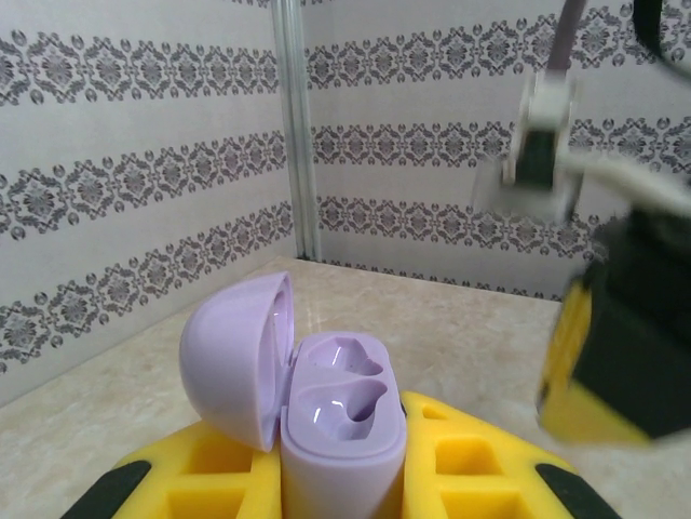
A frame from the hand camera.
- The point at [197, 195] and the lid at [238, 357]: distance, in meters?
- It comes to 0.628 m.
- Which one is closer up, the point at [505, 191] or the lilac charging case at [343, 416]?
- That's the lilac charging case at [343, 416].
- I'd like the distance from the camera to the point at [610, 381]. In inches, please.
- The camera is 6.1 in from the point at [610, 381].
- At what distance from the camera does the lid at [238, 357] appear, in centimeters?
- Roughly 6.2 cm.
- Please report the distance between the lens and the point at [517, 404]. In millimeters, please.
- It's about 406 mm away.
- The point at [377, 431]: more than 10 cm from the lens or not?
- No.
